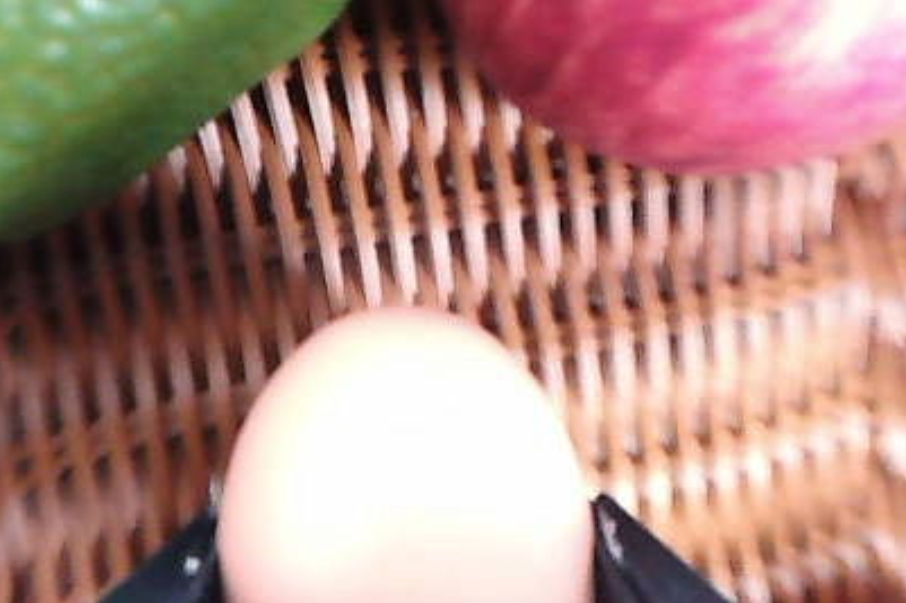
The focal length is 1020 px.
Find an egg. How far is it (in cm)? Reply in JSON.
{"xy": [405, 536], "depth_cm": 10.2}
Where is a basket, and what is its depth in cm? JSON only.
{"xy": [832, 369], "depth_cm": 15.6}
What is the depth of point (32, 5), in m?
0.089
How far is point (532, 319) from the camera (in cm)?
15.1
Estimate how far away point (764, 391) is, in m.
0.155
